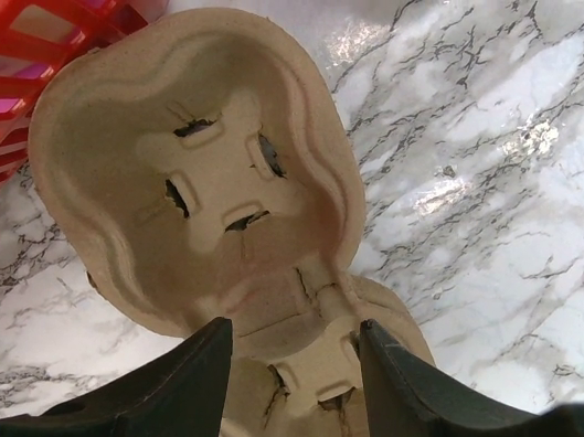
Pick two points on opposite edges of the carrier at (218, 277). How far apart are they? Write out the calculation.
Physical size ≈ 9.7 cm
Endpoints: (131, 319), (364, 208)
Apparent size = sqrt((364 - 131)^2 + (319 - 208)^2) = 258 px
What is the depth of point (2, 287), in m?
0.230
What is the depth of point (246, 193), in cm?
19.2
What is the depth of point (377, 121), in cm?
21.2
